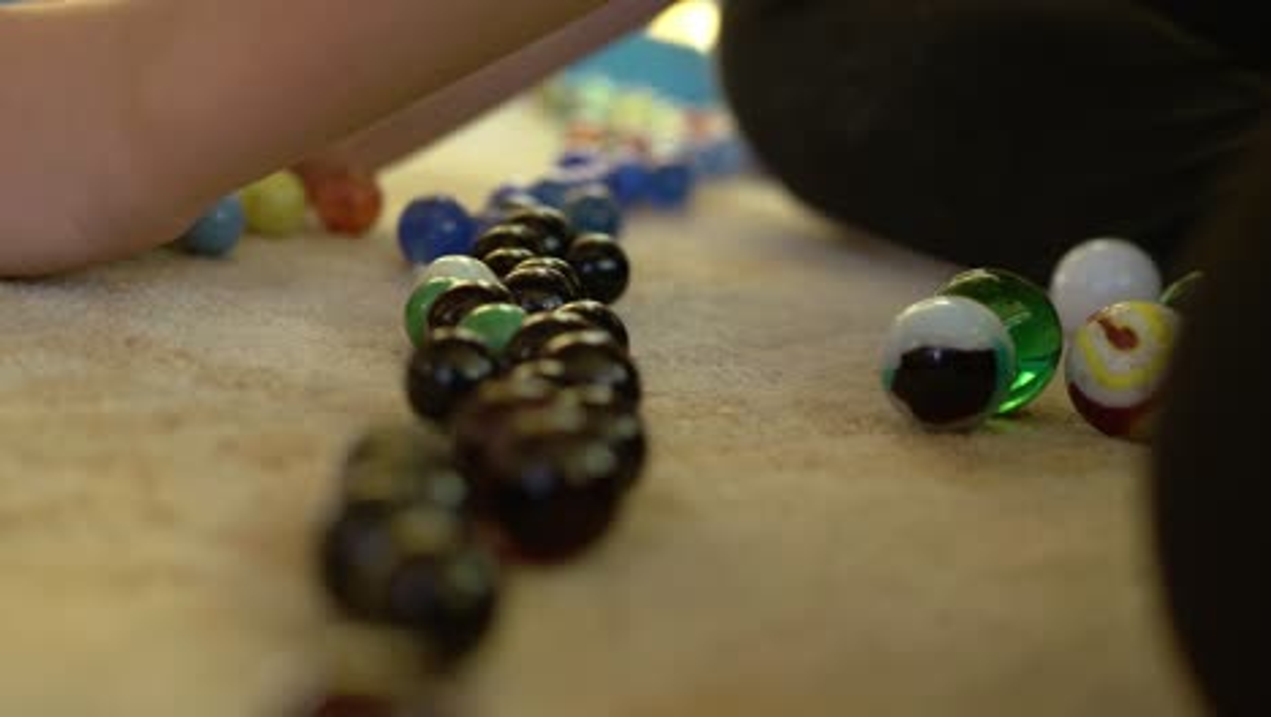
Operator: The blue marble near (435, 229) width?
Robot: 1.4cm
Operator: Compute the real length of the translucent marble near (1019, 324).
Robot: 1.8cm
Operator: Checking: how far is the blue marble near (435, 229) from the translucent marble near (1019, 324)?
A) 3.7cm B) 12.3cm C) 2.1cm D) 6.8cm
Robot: B
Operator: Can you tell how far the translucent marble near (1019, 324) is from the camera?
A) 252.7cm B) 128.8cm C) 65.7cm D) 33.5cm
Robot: D
